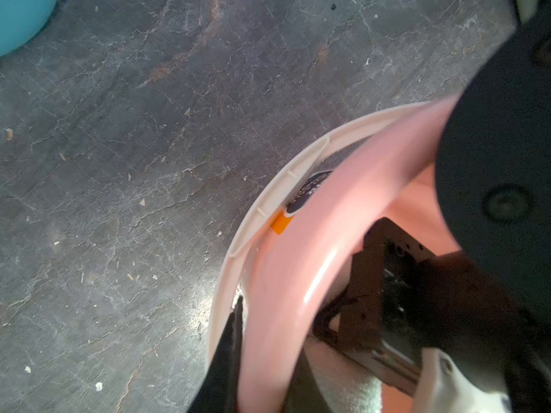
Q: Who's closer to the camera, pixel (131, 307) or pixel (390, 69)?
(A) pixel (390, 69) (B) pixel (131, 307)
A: B
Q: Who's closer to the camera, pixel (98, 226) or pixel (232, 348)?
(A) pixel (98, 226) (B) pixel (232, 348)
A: B
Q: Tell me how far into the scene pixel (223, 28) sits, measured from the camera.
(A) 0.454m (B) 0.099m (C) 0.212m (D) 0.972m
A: C
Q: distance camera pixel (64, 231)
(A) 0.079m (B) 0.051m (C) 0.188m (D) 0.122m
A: C
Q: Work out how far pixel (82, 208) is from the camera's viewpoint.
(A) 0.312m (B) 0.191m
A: B
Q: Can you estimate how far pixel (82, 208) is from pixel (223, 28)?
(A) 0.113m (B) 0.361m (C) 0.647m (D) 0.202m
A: D
